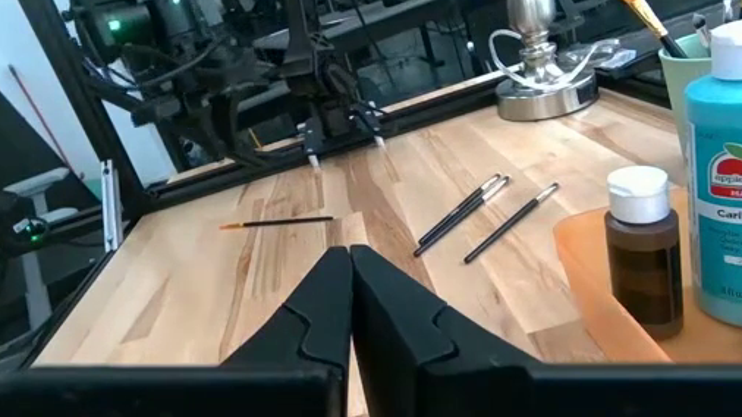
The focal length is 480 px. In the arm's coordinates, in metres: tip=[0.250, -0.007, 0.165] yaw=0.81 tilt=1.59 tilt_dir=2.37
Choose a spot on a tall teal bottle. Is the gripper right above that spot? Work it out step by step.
Tall teal bottle: pixel (726, 97)
Where the gripper would land: below the picture
Gap right in the picture ~ 0.178 m
Gap up in the picture ~ 0.122 m
Picture right, in the arm's axes = (cos(yaw), sin(yaw)) = (cos(0.81), sin(0.81)) = (0.689, 0.724)
Picture up, in the arm's axes = (-sin(yaw), cos(yaw)) = (-0.724, 0.689)
Move = gap right * picture right + gap up * picture up = 0.178 * (0.689, 0.724) + 0.122 * (-0.724, 0.689) = (0.034, 0.213) m
Goal = tip + move = (0.250, -0.007) + (0.034, 0.213) = (0.284, 0.206) m
Distance to move = sqrt(0.034**2 + 0.213**2) = 0.216 m
Lined up (within 0.02 m)? 0.216 >= 0.02, so no
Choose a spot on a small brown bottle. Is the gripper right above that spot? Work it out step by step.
Small brown bottle: pixel (641, 219)
Where the gripper would land: below the picture
Gap right in the picture ~ 0.138 m
Gap up in the picture ~ 0.129 m
Picture right, in the arm's axes = (cos(yaw), sin(yaw)) = (cos(0.81), sin(0.81)) = (0.689, 0.724)
Picture up, in the arm's axes = (-sin(yaw), cos(yaw)) = (-0.724, 0.689)
Move = gap right * picture right + gap up * picture up = 0.138 * (0.689, 0.724) + 0.129 * (-0.724, 0.689) = (0.002, 0.189) m
Goal = tip + move = (0.250, -0.007) + (0.002, 0.189) = (0.252, 0.182) m
Distance to move = sqrt(0.002**2 + 0.189**2) = 0.189 m
Lined up (within 0.02 m)? 0.189 >= 0.02, so no
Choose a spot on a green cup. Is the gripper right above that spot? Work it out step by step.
Green cup: pixel (684, 71)
Where the gripper would land: below the picture
Gap right in the picture ~ 0.265 m
Gap up in the picture ~ 0.271 m
Picture right, in the arm's axes = (cos(yaw), sin(yaw)) = (cos(0.81), sin(0.81)) = (0.689, 0.724)
Picture up, in the arm's axes = (-sin(yaw), cos(yaw)) = (-0.724, 0.689)
Move = gap right * picture right + gap up * picture up = 0.265 * (0.689, 0.724) + 0.271 * (-0.724, 0.689) = (-0.014, 0.379) m
Goal = tip + move = (0.250, -0.007) + (-0.014, 0.379) = (0.236, 0.372) m
Distance to move = sqrt((-0.014)**2 + 0.379**2) = 0.379 m
Lined up (within 0.02 m)? 0.379 >= 0.02, so no
